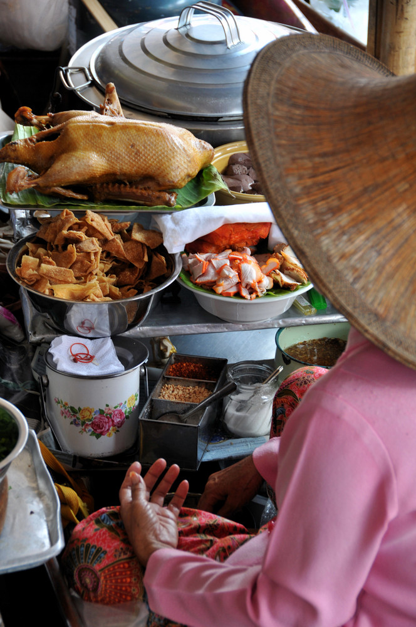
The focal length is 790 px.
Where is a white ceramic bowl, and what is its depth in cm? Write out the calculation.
Pixel: (244, 306)
Edges: (178, 282), (310, 288)
Span in the image = sqrt((310 - 178)^2 + (288 - 282)^2) = 132 px
Real span ≈ 23.8 cm
Distance = focal length * real span / span in the image = 790 * 23.8 / 132 = 142.4 cm
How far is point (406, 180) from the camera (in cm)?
84.4
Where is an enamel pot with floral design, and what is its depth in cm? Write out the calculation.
Pixel: (96, 404)
Edges: (61, 447), (145, 346)
Span in the image = sqrt((145 - 61)^2 + (447 - 346)^2) = 131 px
Real span ≈ 24.1 cm
Distance = focal length * real span / span in the image = 790 * 24.1 / 131 = 145.3 cm
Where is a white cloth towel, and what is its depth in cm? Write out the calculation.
Pixel: (211, 221)
Edges: (155, 226), (274, 216)
Span in the image = sqrt((274 - 155)^2 + (226 - 216)^2) = 119 px
Real span ≈ 21.2 cm
Distance = focal length * real span / span in the image = 790 * 21.2 / 119 = 140.7 cm
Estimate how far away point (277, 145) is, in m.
0.861
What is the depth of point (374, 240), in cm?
85.1
